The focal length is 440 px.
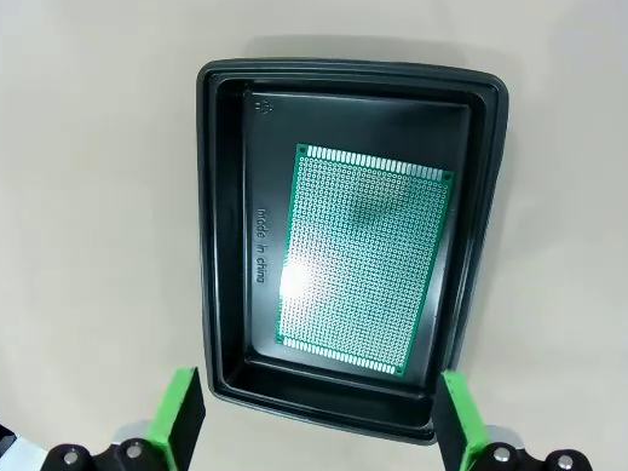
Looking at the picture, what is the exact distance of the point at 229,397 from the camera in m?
0.244

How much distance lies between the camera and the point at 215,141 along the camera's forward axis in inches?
7.97

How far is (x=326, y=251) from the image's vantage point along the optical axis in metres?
0.234

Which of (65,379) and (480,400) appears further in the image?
(65,379)

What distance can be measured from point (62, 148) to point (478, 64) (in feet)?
0.876

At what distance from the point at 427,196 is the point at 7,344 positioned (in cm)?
41.4

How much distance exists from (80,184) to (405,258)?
0.219 metres

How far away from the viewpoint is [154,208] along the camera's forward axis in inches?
10.13

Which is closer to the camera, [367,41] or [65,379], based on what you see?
[367,41]

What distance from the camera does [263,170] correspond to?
0.752ft

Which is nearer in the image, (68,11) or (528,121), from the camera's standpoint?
(528,121)

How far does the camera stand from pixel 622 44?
16.3cm

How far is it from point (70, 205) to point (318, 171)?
18.4cm

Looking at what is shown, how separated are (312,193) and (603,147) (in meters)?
0.155

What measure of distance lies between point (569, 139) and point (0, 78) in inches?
15.40

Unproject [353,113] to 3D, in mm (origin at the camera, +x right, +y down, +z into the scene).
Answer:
(20, -61, 209)

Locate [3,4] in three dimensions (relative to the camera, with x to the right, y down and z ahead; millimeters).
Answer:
(-248, -190, 246)

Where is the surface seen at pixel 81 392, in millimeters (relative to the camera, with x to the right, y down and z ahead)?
(-211, 140, 334)

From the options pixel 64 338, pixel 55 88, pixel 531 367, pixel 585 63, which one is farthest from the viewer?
pixel 64 338

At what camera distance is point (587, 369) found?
213mm

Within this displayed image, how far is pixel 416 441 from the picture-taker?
214mm

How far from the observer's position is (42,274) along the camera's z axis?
0.304 m

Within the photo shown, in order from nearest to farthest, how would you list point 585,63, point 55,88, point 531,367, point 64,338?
point 585,63, point 531,367, point 55,88, point 64,338
